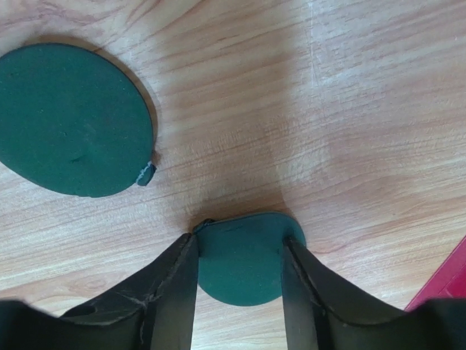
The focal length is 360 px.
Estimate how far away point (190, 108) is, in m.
0.120
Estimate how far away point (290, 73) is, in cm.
11.4
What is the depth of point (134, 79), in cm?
11.4
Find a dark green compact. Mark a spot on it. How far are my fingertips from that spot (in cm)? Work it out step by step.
Where the fingertips would meet: pixel (239, 244), depth ≈ 14.9 cm
Dark green compact: pixel (61, 116), depth ≈ 11.5 cm
Ahead = object depth − fingertip depth = 11.5 − 14.9 = -3.4 cm
Right of the fingertips ≈ -5.7 cm
Down from the fingertips ≈ -4.4 cm
Straight-line distance = √(ahead² + right² + down²) = √((-3.4)² + (-5.7)² + (-4.4)²) = 8.0 cm
